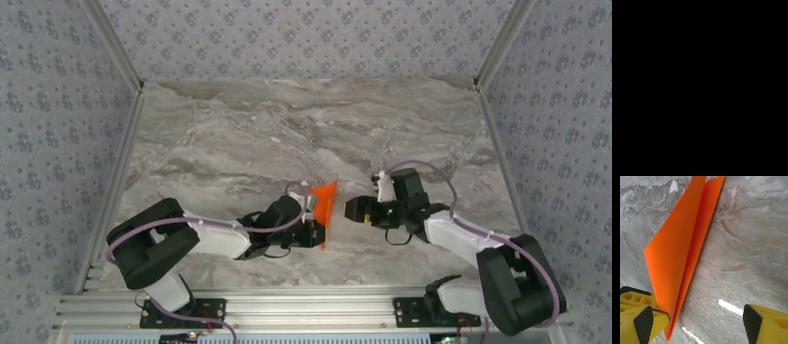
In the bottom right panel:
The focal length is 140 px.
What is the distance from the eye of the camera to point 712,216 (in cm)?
14.8

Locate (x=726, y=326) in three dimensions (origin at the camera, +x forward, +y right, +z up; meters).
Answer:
(0.138, 0.023, -0.068)

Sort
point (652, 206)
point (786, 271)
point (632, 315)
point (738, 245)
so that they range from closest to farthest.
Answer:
1. point (632, 315)
2. point (786, 271)
3. point (738, 245)
4. point (652, 206)

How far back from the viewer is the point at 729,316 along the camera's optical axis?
136mm

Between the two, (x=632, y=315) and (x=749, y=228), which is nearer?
(x=632, y=315)

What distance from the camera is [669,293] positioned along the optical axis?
0.145m

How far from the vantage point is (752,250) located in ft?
0.392

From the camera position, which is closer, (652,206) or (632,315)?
(632,315)

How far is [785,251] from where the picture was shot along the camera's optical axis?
0.339 ft

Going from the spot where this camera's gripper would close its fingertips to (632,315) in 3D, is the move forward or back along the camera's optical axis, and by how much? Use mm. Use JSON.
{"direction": "back", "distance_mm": 19}

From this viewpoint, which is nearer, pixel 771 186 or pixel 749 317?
pixel 749 317

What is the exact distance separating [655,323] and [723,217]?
0.133 m

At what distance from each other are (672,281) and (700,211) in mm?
80

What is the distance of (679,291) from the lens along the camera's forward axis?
0.165m

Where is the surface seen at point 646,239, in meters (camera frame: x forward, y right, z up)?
(0.256, -0.111, 0.039)

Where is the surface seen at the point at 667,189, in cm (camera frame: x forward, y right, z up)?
(20.6, -5.6, 10.8)

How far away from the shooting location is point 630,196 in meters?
0.307

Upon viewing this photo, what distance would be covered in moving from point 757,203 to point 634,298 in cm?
16.5

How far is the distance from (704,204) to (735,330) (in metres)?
0.131

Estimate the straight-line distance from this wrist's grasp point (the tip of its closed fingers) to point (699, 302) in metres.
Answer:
0.071

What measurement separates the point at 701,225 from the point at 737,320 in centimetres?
10.2

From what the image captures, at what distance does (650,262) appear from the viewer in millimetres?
121

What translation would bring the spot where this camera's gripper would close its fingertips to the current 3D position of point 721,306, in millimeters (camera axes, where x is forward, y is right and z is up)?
(48, 23, -13)

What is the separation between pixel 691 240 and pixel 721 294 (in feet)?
0.223

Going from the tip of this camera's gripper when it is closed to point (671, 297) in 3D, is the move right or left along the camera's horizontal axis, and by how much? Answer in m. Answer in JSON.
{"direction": "left", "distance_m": 0.032}

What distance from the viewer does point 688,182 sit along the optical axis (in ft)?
0.569

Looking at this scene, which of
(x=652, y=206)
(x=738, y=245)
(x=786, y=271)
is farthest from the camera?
(x=652, y=206)
